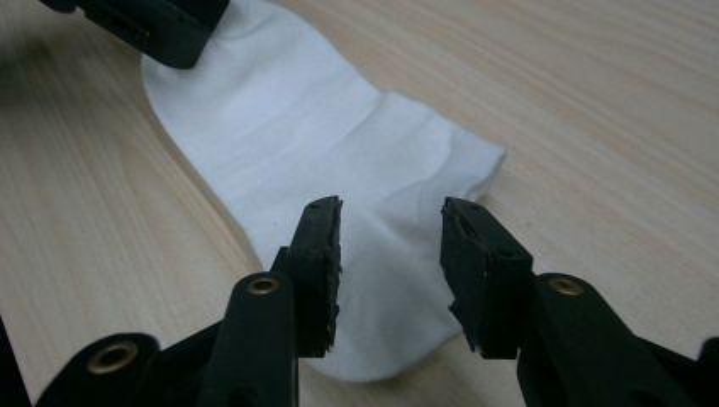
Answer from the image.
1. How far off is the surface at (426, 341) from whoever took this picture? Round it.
0.10 metres
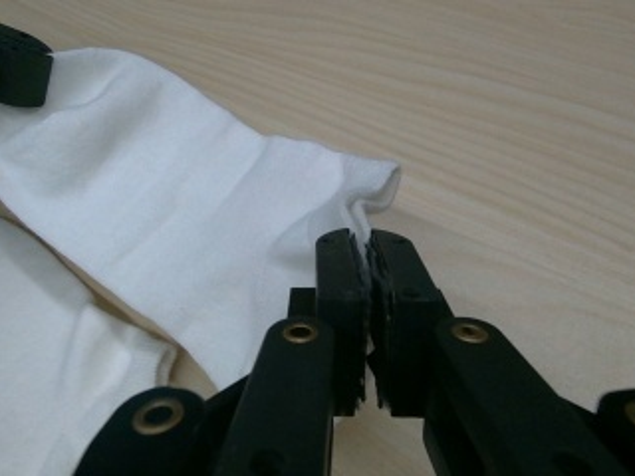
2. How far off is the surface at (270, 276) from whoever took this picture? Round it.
0.13 metres
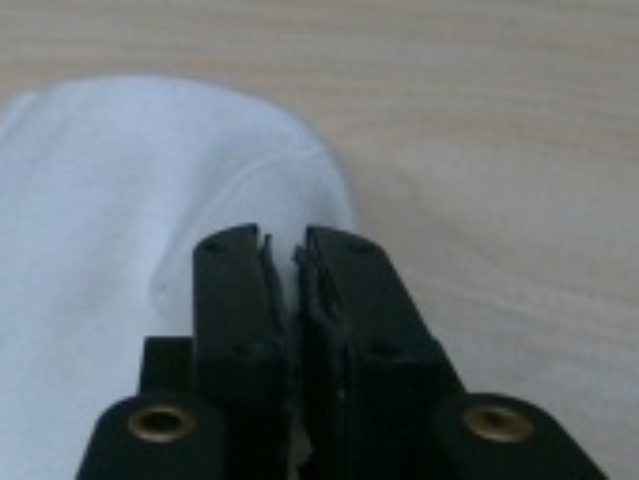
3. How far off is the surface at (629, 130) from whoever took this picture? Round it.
0.16 metres
